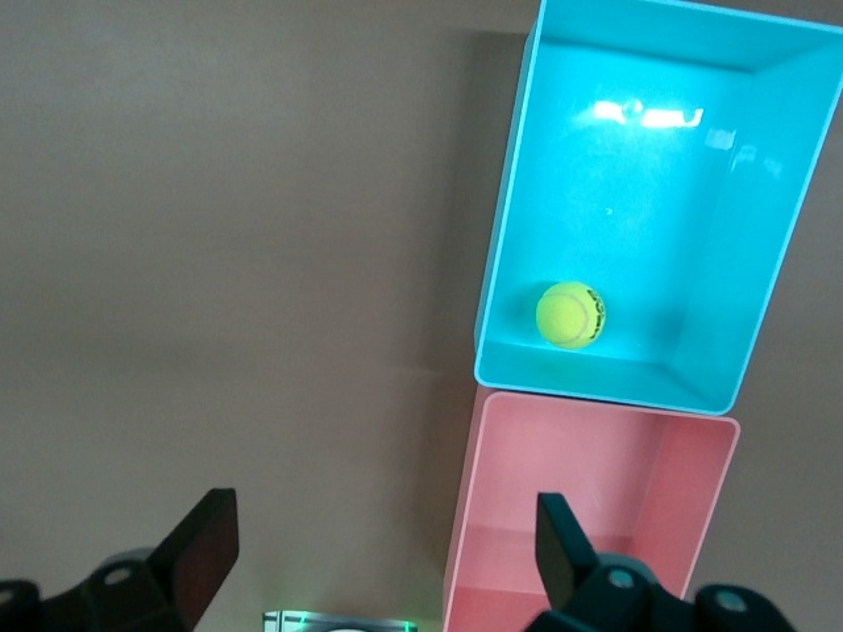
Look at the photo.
**Question:** Would you say the blue bin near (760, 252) is left or right of the gripper?
**Answer:** right

**Question:** How should I move — left/right, up/down — so the gripper aims at the tennis ball (cm)?
**Answer:** right by 15 and up by 3

**Question:** Please estimate how far the blue bin lies ahead of the gripper tips along its pointing axis. I need it in cm. Digits only.
**Answer:** 29

**Question:** Would the hand remain short of the tennis ball following a 72 centimeters forward move along its axis?
**Answer:** no

